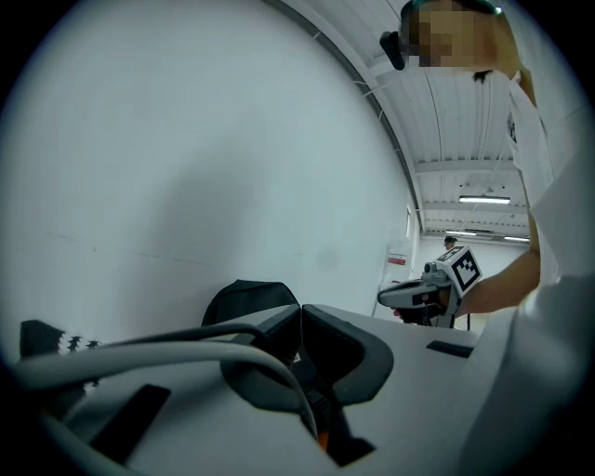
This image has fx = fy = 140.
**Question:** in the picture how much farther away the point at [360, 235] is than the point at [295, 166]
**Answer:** Roughly 39.6 cm.

